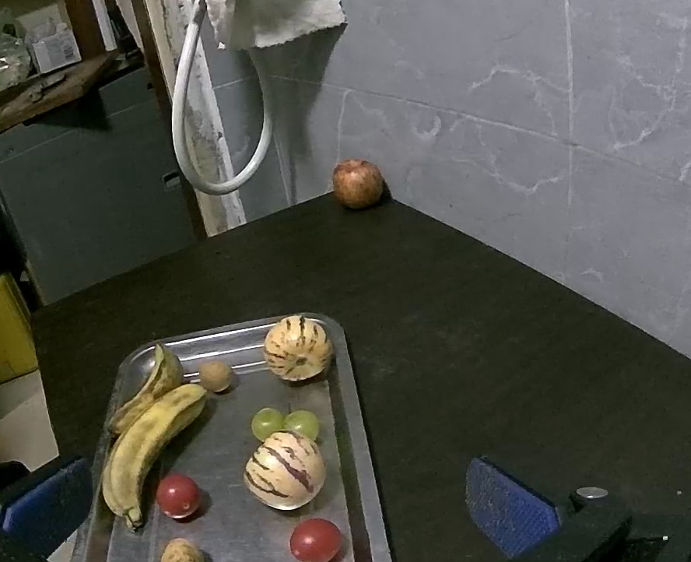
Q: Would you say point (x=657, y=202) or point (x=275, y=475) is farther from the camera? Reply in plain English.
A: I think point (x=657, y=202).
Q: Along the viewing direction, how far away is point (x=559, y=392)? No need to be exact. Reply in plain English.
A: I'd estimate 43 cm.
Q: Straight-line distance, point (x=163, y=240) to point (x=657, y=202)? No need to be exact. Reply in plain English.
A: Approximately 119 cm.
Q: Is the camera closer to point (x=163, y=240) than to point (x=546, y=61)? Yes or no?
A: no
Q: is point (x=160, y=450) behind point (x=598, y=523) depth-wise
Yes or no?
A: yes
